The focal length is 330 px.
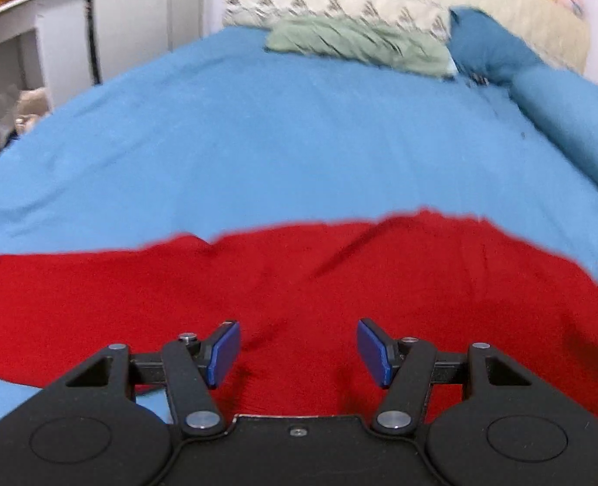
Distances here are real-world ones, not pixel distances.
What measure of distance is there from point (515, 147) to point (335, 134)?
423 millimetres

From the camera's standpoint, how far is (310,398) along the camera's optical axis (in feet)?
0.581

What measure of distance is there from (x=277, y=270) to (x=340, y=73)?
0.712 m

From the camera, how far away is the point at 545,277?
271mm

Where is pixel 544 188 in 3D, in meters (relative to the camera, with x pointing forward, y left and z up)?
(0.442, -0.428, 0.100)

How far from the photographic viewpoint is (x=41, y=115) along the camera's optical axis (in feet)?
2.151

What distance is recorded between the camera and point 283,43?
94.2 cm

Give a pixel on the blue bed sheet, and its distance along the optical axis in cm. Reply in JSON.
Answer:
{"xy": [258, 138], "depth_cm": 43.3}

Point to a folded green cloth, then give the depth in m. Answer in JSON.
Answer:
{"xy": [358, 40], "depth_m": 0.920}

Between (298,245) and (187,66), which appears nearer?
(298,245)

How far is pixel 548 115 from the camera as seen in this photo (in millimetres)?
643

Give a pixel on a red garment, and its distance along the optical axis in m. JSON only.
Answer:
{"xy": [323, 282], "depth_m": 0.244}

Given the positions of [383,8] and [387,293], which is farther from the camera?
[383,8]

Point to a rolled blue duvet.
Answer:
[585,124]

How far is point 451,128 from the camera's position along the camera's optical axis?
0.565m

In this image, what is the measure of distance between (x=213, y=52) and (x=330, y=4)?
706 mm

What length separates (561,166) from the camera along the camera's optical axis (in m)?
0.530

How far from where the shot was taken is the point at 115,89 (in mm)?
560

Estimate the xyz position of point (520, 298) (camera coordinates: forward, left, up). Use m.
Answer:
(0.249, -0.208, -0.050)

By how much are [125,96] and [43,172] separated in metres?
0.283

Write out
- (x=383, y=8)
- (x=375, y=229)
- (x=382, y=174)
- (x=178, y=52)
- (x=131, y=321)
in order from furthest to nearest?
(x=383, y=8) → (x=178, y=52) → (x=382, y=174) → (x=375, y=229) → (x=131, y=321)
